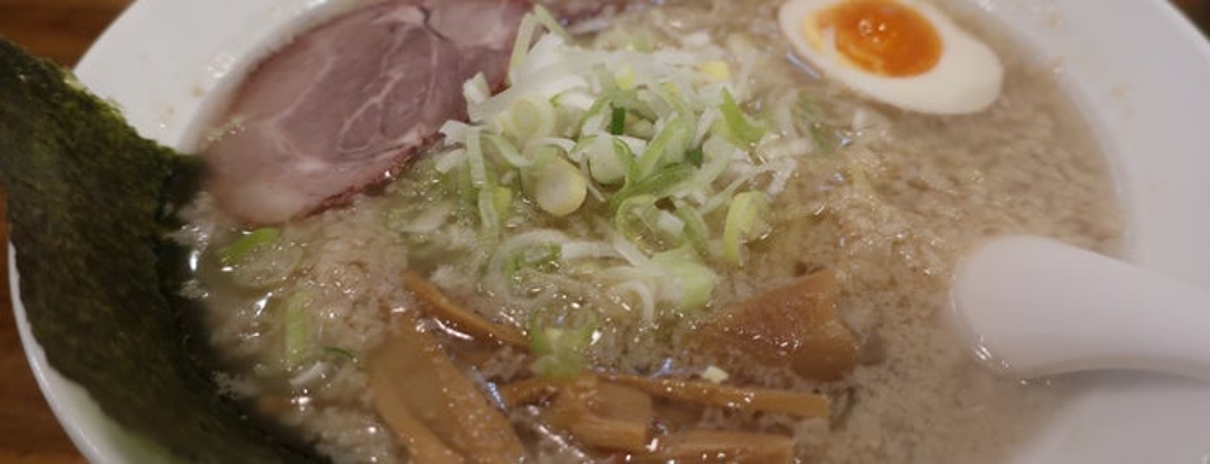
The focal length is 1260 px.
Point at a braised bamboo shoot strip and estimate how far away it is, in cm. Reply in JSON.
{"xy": [729, 395], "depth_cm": 24.9}
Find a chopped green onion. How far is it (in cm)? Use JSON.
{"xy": [653, 184], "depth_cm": 27.9}
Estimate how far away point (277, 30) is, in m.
0.33
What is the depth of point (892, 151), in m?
0.31
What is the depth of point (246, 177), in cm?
29.2
